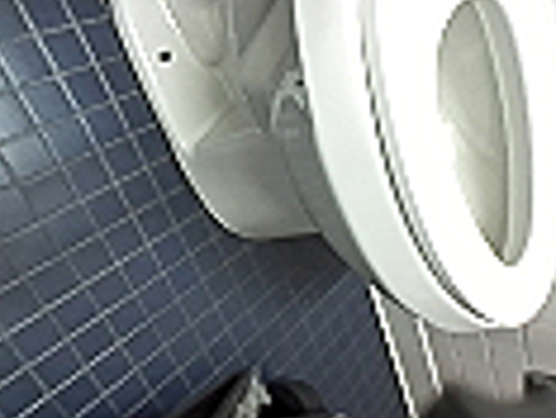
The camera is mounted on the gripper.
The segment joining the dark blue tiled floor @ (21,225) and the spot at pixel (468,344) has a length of 86 cm.
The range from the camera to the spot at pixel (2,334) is 54 cm.
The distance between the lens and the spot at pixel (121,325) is 63 cm.
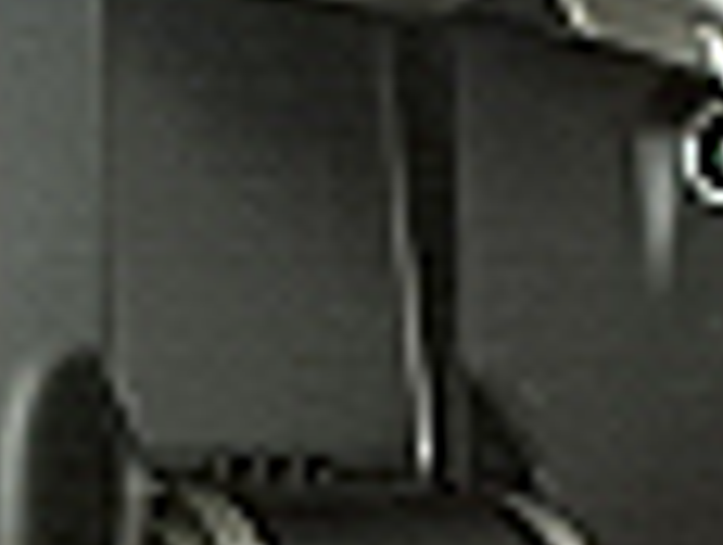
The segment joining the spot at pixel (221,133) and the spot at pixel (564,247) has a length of 19 cm.
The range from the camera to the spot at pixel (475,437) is 57 cm.
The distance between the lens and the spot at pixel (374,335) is 58 cm.
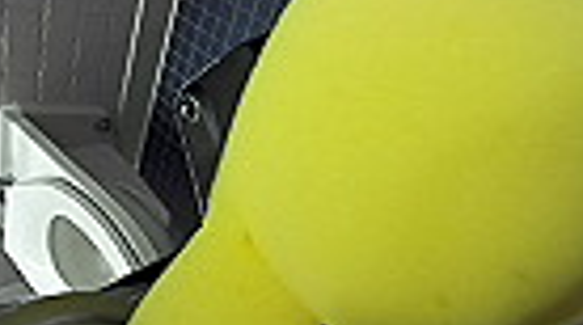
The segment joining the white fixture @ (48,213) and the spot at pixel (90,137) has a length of 29 cm.
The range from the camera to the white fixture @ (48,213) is 80 cm.
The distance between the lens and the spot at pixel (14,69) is 90 cm.
